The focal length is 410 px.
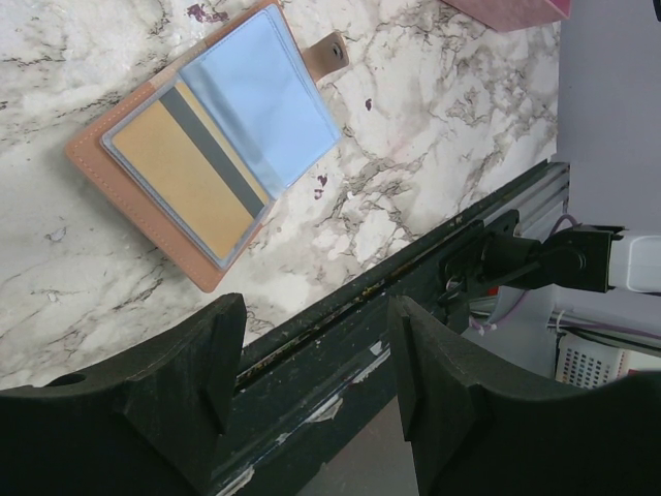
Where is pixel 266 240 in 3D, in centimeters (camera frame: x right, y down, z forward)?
(-4.7, -0.9, 28.5)

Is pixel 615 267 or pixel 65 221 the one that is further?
pixel 615 267

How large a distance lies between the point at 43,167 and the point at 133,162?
0.129 feet

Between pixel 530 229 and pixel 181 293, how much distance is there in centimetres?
55.4

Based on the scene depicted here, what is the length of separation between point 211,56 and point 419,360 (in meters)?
0.20

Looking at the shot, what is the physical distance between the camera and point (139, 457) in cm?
6.8

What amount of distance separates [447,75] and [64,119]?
1.134 ft

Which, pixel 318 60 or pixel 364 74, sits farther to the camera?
pixel 364 74

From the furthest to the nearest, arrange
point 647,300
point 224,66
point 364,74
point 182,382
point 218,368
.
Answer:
point 647,300 → point 364,74 → point 224,66 → point 218,368 → point 182,382

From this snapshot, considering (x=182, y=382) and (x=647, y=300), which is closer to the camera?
(x=182, y=382)

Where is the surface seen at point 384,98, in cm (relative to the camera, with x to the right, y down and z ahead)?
(4.3, -13.3, 34.7)

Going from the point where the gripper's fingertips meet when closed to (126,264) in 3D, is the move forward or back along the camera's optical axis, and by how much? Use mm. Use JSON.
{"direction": "forward", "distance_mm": 71}

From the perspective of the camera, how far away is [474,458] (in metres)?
0.06

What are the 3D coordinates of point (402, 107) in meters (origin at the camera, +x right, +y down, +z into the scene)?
(0.062, -0.131, 0.365)

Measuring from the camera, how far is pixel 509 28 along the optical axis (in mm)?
446

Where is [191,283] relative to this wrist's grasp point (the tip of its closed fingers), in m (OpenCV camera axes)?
(-0.082, 0.000, 0.102)

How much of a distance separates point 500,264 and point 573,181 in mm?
335

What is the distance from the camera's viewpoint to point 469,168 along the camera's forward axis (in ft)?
1.54

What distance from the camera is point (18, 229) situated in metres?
0.18

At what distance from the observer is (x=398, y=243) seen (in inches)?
15.58

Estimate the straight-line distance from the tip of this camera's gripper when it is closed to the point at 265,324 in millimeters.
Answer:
157

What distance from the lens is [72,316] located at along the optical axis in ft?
0.68

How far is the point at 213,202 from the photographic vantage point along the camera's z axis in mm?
230

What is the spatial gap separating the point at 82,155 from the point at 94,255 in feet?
0.18

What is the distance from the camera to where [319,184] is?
31.1cm

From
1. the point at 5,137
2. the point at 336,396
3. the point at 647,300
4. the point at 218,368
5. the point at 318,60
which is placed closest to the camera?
the point at 218,368

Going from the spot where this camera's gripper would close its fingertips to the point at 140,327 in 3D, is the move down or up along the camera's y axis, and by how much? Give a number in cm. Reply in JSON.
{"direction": "down", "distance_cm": 2.4}
